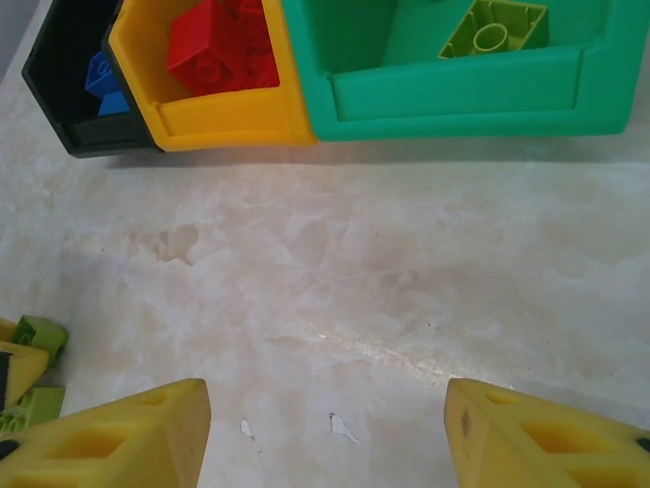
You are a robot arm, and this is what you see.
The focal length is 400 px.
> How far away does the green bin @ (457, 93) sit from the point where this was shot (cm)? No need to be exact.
Approximately 15 cm.
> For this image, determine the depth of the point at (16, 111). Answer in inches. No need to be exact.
Approximately 20 in.
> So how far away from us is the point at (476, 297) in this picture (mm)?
Approximately 161 mm.
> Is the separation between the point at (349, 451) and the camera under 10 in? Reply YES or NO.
YES.
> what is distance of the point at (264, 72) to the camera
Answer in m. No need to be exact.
Approximately 0.23 m.
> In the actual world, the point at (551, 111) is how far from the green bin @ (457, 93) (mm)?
Approximately 33 mm.
